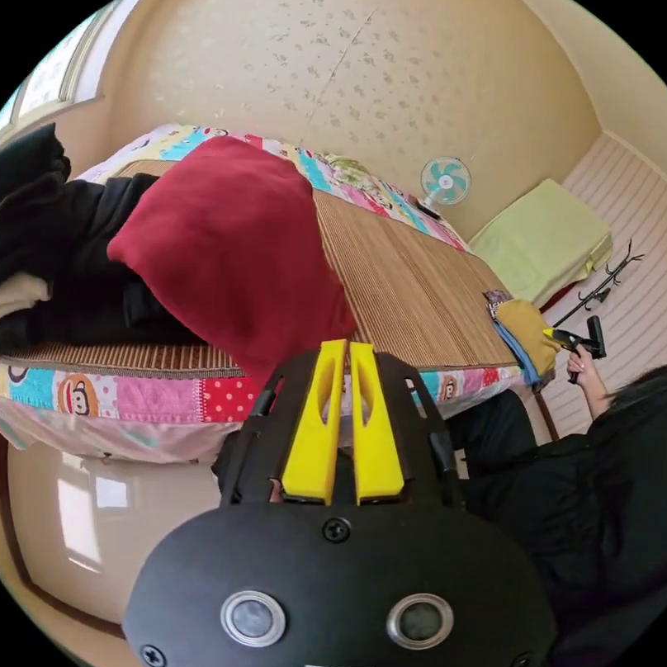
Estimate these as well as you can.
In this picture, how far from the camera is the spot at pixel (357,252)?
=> 78.7 cm
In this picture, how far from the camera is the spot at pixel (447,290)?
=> 92.6 cm
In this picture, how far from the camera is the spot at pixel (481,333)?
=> 83.7 cm
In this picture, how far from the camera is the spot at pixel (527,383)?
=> 79.3 cm
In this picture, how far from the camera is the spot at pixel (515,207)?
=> 198.0 cm
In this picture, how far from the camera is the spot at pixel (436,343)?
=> 64.9 cm
